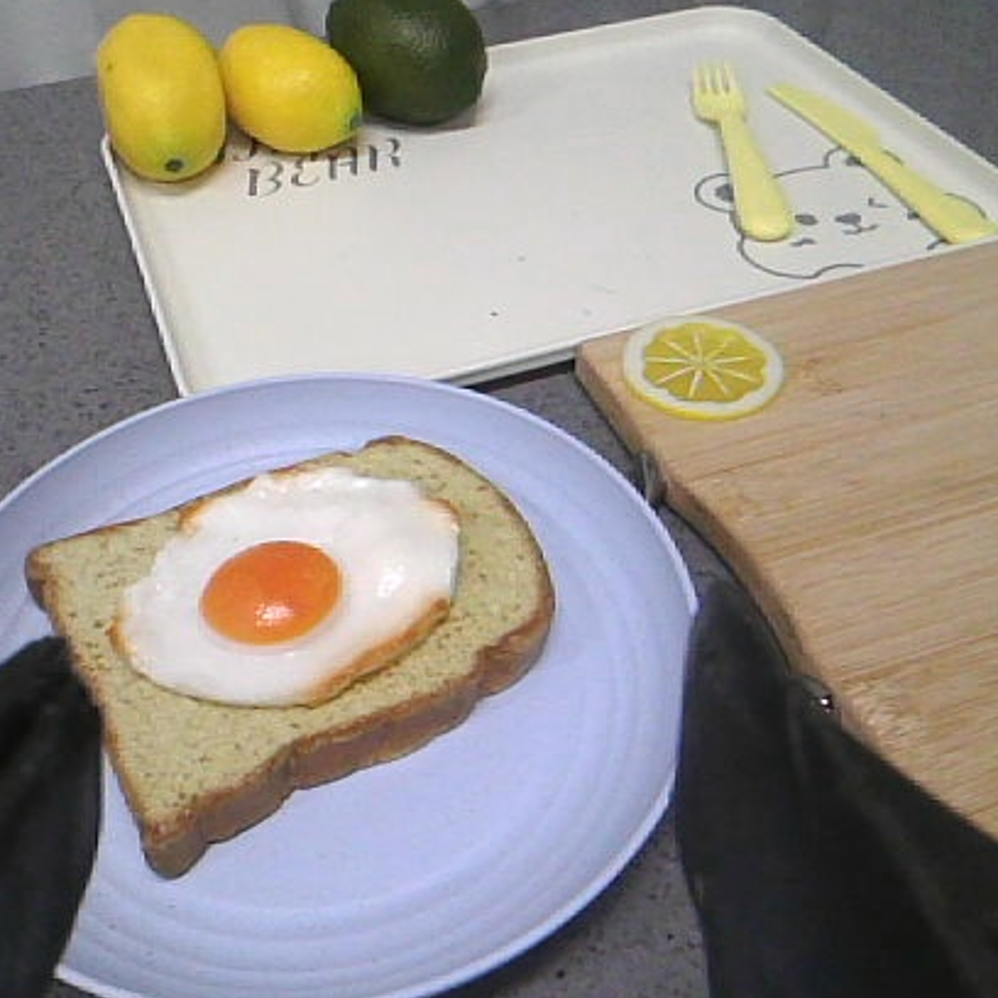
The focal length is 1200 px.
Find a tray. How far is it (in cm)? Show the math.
Position in the image: (456, 250)
Edge pixels: (149, 295), (910, 111)
Size in the image = sqrt((910 - 149)^2 + (295 - 111)^2) = 783 px
Physical size: about 37.7 cm
Distance from the camera = focal length * physical size / size in the image = 1200 * 37.7 / 783 = 57.8 cm
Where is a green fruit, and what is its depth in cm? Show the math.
Position in the image: (407, 35)
Edge pixels: (357, 76), (470, 13)
Size in the image = sqrt((470 - 357)^2 + (76 - 13)^2) = 129 px
Physical size: about 6.3 cm
Distance from the camera = focal length * physical size / size in the image = 1200 * 6.3 / 129 = 58.6 cm
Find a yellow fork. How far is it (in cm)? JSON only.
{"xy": [717, 96], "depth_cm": 61.8}
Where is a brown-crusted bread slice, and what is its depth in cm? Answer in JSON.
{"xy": [206, 769], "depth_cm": 31.5}
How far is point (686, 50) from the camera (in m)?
0.67
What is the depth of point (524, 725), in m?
0.34
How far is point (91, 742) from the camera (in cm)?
10.7
